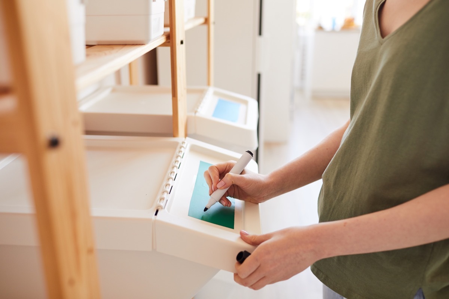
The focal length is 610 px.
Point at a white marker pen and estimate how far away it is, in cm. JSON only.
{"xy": [233, 170], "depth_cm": 112.4}
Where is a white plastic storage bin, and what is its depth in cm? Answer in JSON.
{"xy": [157, 112], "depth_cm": 146.9}
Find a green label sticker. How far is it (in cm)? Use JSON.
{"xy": [202, 200], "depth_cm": 110.5}
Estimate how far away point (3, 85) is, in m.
0.694
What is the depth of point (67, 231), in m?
0.715
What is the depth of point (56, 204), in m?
0.697
